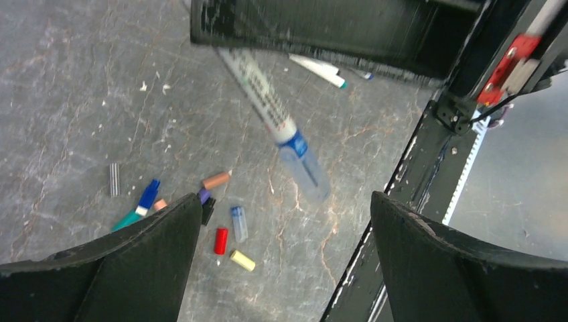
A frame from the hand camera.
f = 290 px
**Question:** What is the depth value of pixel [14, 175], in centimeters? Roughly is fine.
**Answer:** 29 cm

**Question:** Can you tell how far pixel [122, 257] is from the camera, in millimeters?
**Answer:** 77 mm

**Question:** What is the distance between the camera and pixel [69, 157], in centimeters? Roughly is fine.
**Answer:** 31 cm

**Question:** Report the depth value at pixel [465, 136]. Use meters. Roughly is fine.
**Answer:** 0.50 m

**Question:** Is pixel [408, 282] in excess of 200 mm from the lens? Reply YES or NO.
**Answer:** NO

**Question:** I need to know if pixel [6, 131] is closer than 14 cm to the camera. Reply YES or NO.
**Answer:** NO

